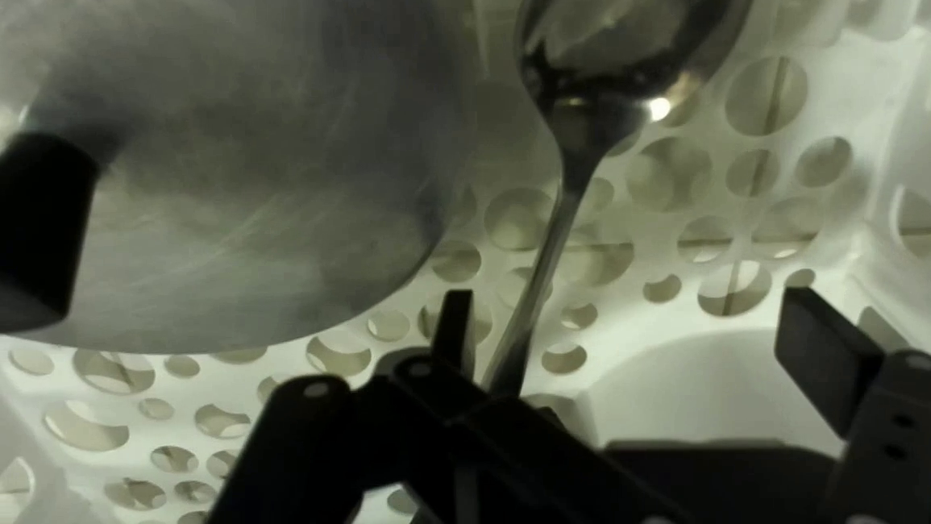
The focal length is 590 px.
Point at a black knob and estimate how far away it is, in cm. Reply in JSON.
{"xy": [37, 234], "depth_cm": 9.8}
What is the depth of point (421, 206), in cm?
13.5
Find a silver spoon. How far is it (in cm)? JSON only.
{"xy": [564, 210], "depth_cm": 17.7}
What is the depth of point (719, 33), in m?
0.146
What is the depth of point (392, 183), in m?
0.128
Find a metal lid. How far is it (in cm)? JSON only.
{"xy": [243, 186], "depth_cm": 12.1}
